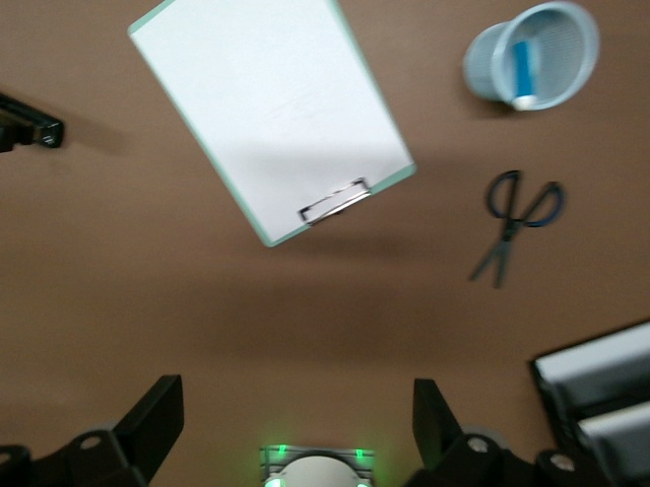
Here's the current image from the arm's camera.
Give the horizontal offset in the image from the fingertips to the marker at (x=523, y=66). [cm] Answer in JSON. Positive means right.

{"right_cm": 22.3}

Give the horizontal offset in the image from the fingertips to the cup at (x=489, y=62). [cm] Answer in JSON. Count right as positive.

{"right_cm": 16.9}

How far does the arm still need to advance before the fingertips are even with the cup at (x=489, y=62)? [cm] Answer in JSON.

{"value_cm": 23.8}

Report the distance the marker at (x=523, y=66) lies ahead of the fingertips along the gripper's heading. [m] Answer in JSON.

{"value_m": 0.277}

